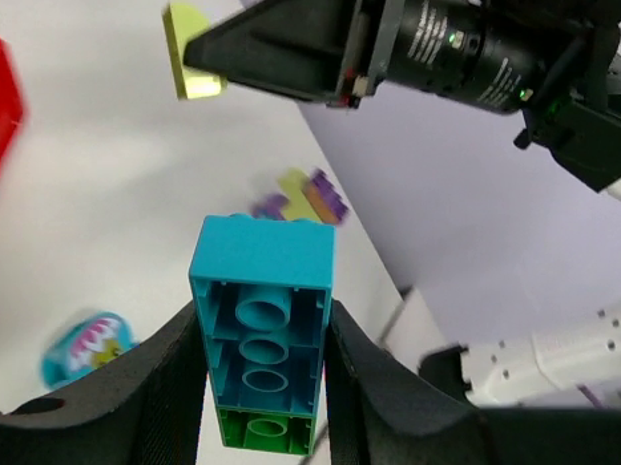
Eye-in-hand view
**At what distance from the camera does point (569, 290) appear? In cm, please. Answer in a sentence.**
That's 79.3 cm.

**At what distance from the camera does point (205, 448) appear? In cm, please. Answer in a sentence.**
That's 43.8 cm.

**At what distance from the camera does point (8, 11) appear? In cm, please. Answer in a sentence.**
That's 44.8 cm.

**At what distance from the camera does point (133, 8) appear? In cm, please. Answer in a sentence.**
That's 59.0 cm.

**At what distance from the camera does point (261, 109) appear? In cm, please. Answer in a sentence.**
That's 73.0 cm.

